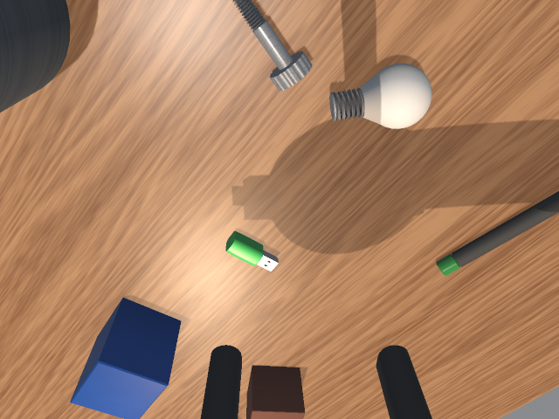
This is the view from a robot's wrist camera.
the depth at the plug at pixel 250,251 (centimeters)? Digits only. 23.3
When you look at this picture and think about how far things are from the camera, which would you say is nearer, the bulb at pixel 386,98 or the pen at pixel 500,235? bulb
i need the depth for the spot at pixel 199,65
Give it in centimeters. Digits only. 19.0
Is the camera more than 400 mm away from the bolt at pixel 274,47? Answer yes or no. No
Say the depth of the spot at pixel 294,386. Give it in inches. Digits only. 11.6
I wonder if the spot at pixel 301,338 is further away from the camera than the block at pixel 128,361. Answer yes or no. Yes
